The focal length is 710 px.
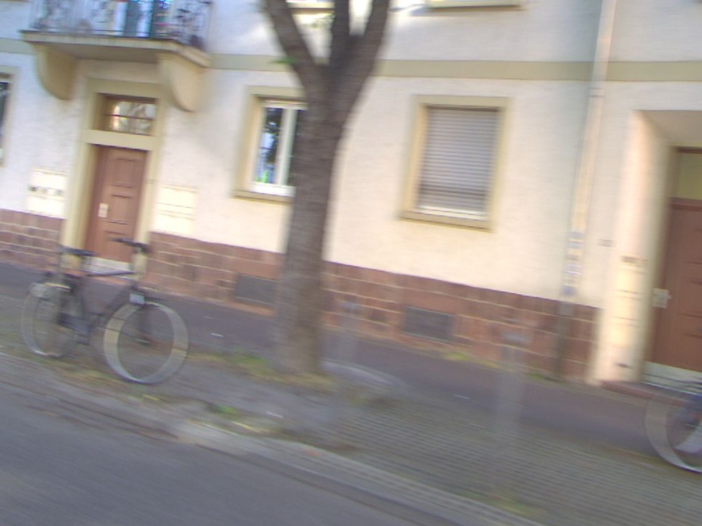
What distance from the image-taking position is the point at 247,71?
1167cm

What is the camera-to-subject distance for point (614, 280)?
881 cm

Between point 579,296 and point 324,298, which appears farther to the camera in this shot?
point 579,296

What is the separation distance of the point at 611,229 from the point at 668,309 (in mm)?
1320

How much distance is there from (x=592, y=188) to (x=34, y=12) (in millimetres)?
10522

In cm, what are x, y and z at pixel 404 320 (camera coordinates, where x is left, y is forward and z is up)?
(-78, 1024, -79)

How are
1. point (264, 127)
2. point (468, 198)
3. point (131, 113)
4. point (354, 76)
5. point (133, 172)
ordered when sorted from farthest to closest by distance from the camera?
1. point (131, 113)
2. point (133, 172)
3. point (264, 127)
4. point (468, 198)
5. point (354, 76)

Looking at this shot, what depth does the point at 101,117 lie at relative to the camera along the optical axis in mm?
13024

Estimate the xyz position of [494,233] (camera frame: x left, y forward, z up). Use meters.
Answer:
(-1.97, 9.64, 0.39)

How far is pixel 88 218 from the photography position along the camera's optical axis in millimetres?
13134

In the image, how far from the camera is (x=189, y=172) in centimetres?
1208

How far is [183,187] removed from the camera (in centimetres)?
1211

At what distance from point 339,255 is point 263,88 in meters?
2.99

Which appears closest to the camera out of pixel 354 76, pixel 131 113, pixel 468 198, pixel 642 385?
pixel 354 76

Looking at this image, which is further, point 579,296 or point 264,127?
point 264,127

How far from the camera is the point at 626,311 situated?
29.2 feet

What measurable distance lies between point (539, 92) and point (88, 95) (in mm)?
8132

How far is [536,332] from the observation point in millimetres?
9222

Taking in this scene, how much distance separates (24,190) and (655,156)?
35.6 feet

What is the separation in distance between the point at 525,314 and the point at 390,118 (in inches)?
135

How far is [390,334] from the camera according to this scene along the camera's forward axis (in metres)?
10.3

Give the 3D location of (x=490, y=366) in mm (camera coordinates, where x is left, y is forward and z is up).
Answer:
(-1853, 9338, -1316)
